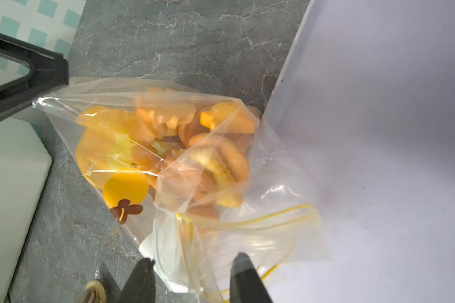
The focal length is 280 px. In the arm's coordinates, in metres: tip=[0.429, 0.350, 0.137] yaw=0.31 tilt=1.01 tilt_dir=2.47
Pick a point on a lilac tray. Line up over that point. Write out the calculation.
Lilac tray: at (432, 105)
Going straight down, the gripper lands at: (309, 252)
Error right in the picture ≈ 0.074 m
Error up in the picture ≈ 0.075 m
Picture right, in the arm's axes = (cos(yaw), sin(yaw)) = (cos(0.31), sin(0.31)) = (0.952, 0.305)
Picture up, in the arm's axes = (-sin(yaw), cos(yaw)) = (-0.305, 0.952)
Move = error right × picture right + error up × picture up = 0.074 × (0.952, 0.305) + 0.075 × (-0.305, 0.952) = (0.048, 0.094) m
Target = tip + move = (0.429, 0.350) + (0.048, 0.094) = (0.477, 0.444) m
Distance to move = √(0.048² + 0.094²) = 0.106 m
Lined up before the move (within 0.02 m)? 0.106 ≥ 0.02, so no
